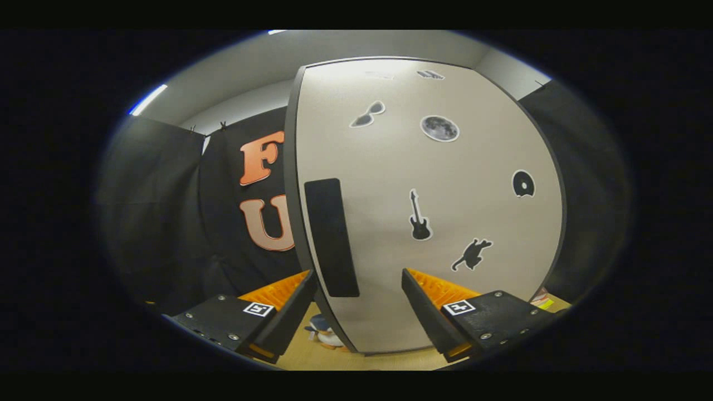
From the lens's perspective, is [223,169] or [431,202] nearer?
[431,202]

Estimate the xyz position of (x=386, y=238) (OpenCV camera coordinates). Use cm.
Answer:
(2.6, 3.4, 15.4)

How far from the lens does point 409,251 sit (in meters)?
0.15

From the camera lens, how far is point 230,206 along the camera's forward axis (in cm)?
55.2

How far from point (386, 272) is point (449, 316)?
0.311ft

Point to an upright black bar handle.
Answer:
(331, 238)

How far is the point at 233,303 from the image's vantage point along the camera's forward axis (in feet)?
0.21

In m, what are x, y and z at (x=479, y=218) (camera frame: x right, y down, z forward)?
(0.121, 0.015, 0.145)

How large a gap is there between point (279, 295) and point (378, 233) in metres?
0.10

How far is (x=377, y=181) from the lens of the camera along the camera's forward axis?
15.6 cm

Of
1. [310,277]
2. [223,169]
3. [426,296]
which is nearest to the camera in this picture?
[426,296]

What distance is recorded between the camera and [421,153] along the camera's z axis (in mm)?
153

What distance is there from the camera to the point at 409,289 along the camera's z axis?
0.12m

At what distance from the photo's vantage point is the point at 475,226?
0.478 feet

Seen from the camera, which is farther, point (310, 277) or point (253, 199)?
point (253, 199)

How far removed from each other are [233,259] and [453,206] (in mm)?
782

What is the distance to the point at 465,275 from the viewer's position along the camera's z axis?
0.476ft

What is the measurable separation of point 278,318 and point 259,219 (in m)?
0.59
